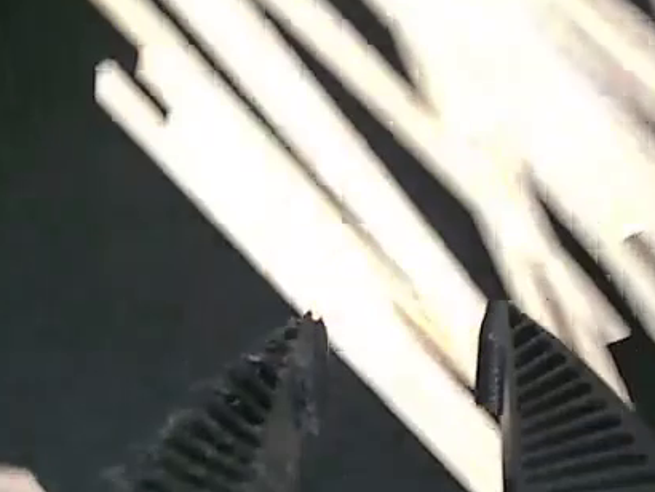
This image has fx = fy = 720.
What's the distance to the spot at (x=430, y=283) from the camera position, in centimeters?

approx. 19.3 cm

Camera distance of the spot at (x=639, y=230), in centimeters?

approx. 19.6 cm

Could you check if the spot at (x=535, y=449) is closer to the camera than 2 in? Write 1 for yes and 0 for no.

0

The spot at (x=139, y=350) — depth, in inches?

approx. 7.4 in

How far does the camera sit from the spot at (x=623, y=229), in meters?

approx. 0.195 m

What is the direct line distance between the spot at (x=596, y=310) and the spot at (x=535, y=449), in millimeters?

approx. 118 mm

